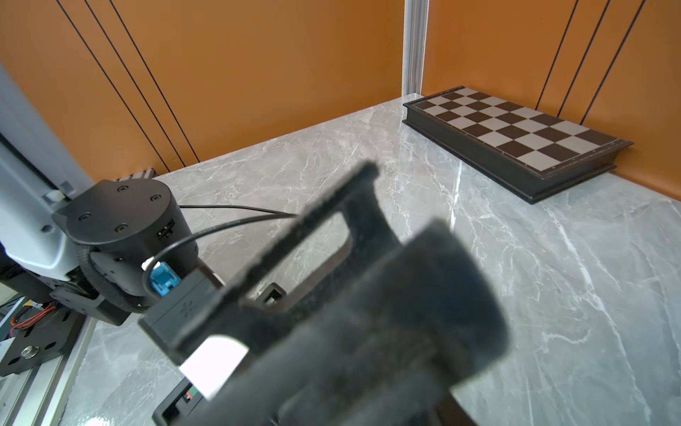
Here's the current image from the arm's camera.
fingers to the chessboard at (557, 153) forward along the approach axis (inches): 10.5
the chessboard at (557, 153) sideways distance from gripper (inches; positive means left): -12.1
